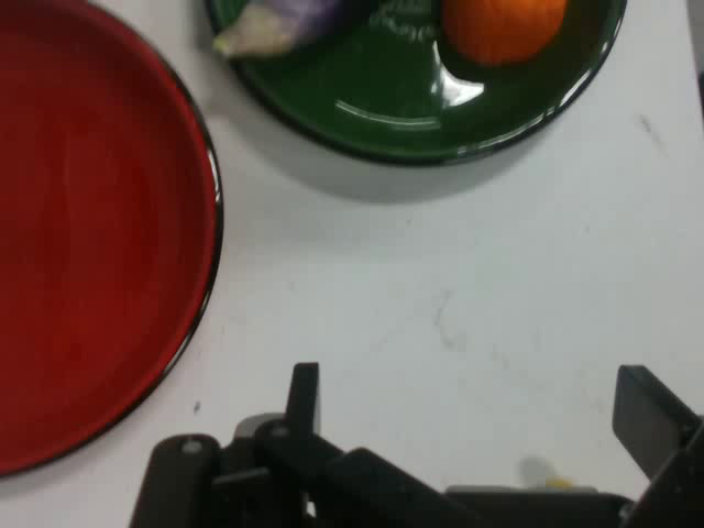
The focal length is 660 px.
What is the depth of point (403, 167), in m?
0.363
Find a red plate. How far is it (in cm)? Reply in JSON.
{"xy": [111, 208], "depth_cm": 35.1}
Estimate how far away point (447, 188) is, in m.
0.363
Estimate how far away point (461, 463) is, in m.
0.346
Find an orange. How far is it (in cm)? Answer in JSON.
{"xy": [492, 32], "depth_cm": 33.6}
